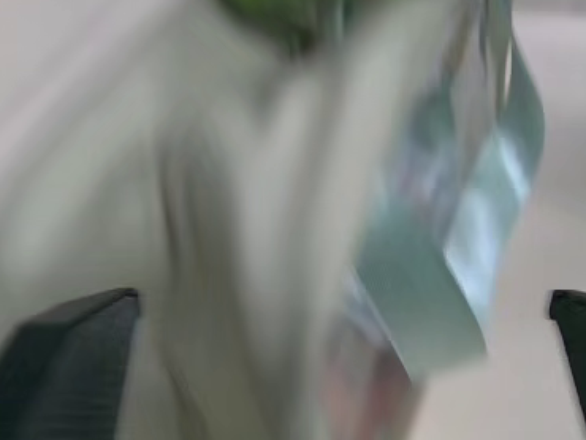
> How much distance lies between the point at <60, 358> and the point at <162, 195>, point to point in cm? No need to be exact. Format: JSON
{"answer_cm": 5}
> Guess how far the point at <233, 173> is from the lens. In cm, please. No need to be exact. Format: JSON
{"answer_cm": 11}
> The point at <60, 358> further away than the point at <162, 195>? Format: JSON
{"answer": false}
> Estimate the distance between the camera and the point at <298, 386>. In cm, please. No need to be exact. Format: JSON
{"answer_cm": 11}
